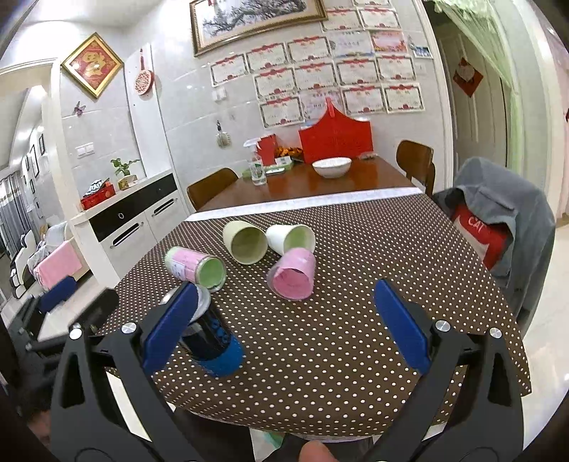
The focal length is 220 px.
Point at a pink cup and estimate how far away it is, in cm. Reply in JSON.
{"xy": [291, 278], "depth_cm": 31.6}
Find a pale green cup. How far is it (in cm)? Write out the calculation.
Position in the image: (245, 242)
Edges: (234, 259), (253, 225)
Span in the image = √((253 − 234)² + (259 − 225)²) = 39 px
Real span ≈ 8.1 cm
Distance from the camera = focal length × real span / span in the image = 220 × 8.1 / 39 = 45.7 cm
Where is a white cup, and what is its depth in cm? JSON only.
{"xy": [283, 238], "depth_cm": 38.8}
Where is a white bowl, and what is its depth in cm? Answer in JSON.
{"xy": [333, 167], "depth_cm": 85.4}
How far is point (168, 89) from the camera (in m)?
1.358
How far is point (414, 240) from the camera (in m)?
0.385
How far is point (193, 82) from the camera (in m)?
1.320
